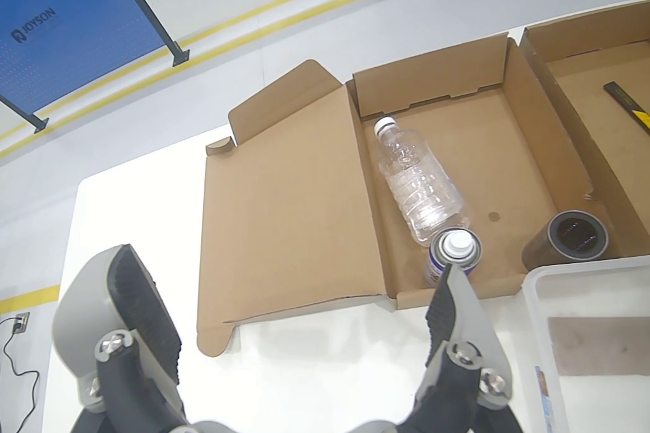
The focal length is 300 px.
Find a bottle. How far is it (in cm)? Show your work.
Pixel: (427, 197)
Endpoints: (390, 189), (440, 165)
Apparent span = sqrt((440 - 390)**2 + (189 - 165)**2) = 55 px
Actual span ~ 6.2 cm
Depth = focal length * actual span / apparent span = 300 * 6.2 / 55 = 33.8 cm
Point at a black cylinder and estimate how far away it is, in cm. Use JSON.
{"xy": [572, 236], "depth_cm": 27.4}
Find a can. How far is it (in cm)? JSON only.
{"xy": [456, 245], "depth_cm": 26.0}
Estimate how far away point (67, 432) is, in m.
0.434
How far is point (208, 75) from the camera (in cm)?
200.7
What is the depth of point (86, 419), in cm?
7.6
